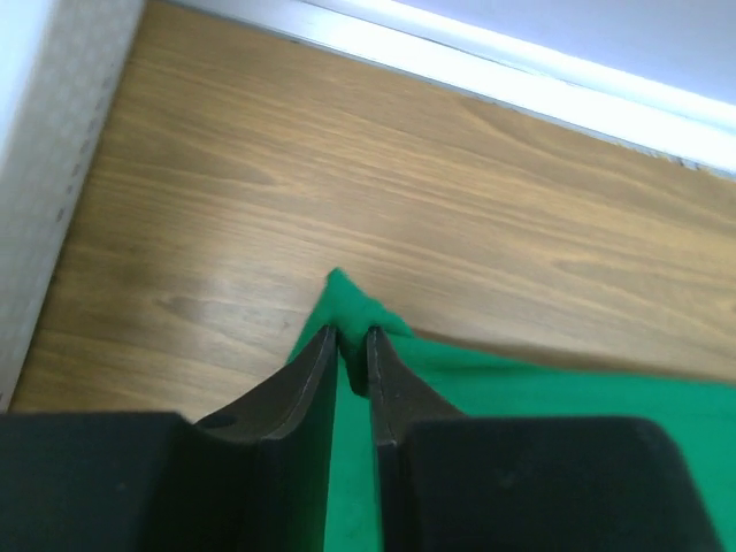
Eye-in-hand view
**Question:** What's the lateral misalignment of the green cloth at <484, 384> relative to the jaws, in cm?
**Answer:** Right: 6.2 centimeters

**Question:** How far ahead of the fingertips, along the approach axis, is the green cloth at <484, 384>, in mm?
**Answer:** 21 millimeters

